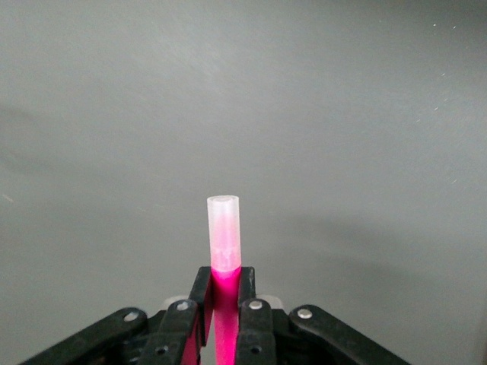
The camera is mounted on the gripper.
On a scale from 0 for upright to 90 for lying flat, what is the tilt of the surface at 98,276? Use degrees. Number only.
90
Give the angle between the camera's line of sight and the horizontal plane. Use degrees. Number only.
78
